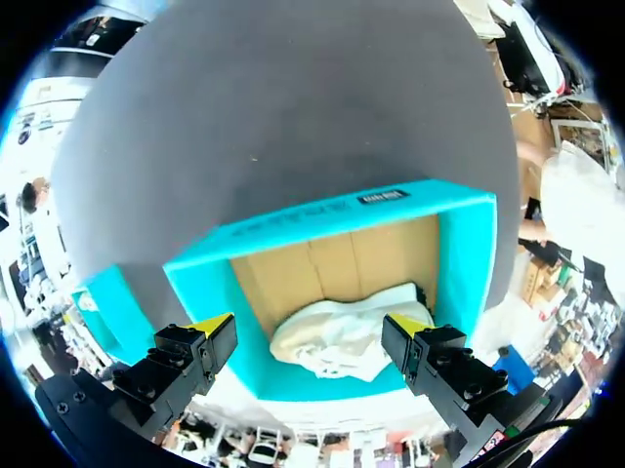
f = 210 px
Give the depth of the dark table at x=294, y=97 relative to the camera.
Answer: Roughly 0.248 m.
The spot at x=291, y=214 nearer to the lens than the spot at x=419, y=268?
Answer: Yes.
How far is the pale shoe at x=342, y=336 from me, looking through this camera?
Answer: Roughly 0.276 m.
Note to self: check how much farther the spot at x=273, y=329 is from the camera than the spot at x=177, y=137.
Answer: Roughly 0.109 m.
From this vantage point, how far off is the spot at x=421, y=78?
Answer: Roughly 0.212 m.
